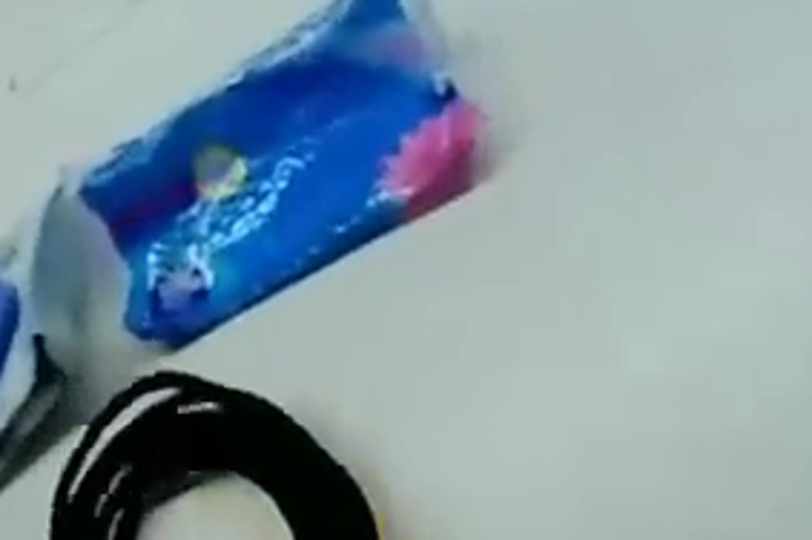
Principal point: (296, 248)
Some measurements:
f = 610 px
Using a camera-centered coordinate system with x right, y down, z forward, where is the pink flower, in m?
[0.032, -0.030, 0.174]
What translation vector, in m, points from the camera to the blue tissue pack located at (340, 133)? Axes: x right, y down, z forward.
[0.007, -0.045, 0.197]
